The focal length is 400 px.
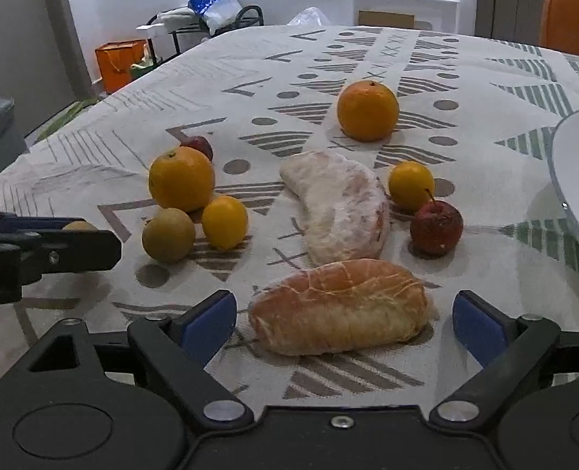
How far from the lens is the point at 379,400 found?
0.436ft

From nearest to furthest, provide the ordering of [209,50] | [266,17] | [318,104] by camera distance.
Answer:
1. [318,104]
2. [209,50]
3. [266,17]

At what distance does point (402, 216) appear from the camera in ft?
0.659

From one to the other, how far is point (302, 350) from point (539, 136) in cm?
21.2

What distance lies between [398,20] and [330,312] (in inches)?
64.26

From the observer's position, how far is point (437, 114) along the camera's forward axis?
0.264 metres

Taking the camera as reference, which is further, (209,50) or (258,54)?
(209,50)

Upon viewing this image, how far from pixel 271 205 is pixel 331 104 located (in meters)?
0.117

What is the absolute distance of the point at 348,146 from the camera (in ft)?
0.815

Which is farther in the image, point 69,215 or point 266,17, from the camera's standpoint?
point 266,17

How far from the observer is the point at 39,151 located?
0.320m

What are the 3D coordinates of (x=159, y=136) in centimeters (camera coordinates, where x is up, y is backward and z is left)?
(7.4, -29.1, 10.2)

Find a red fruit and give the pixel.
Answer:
(197,146)

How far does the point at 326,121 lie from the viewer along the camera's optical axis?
0.276 meters

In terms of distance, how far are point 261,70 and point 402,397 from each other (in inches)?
12.94

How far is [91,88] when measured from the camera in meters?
2.374

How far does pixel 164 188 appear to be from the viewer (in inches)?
8.36

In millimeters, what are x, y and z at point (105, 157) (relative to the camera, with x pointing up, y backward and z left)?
(57, -285, 146)

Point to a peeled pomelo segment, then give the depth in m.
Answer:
[339, 306], 0.150 m
